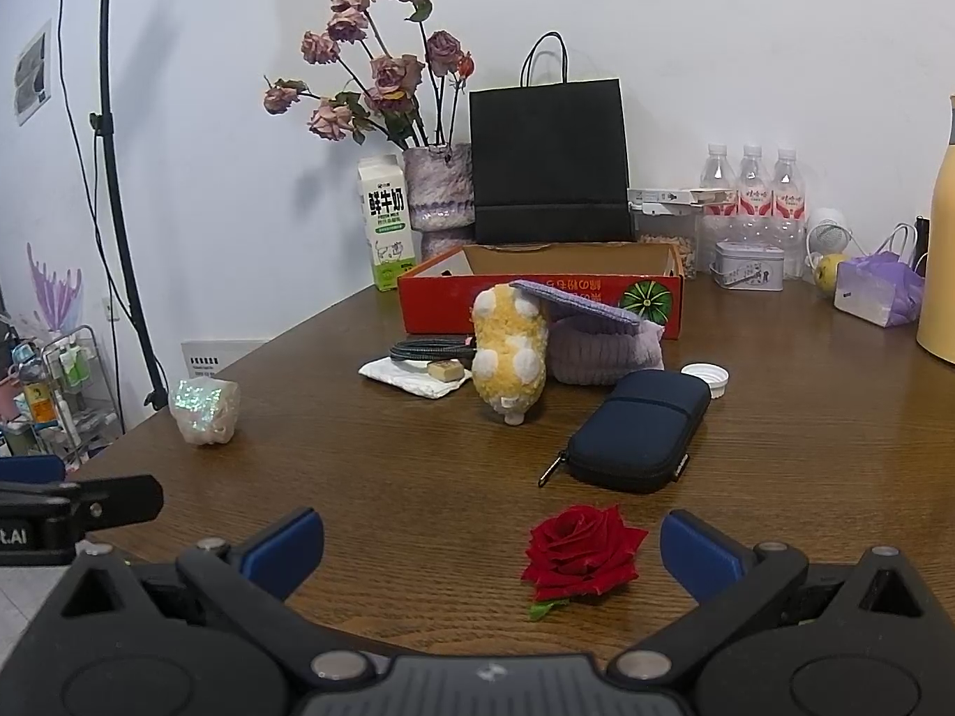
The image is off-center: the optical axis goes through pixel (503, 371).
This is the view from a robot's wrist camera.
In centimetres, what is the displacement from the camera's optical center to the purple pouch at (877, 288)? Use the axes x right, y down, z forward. (50.8, -13.5, 54.0)
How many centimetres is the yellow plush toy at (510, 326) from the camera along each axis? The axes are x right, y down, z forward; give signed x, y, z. (1.2, -4.8, 38.9)
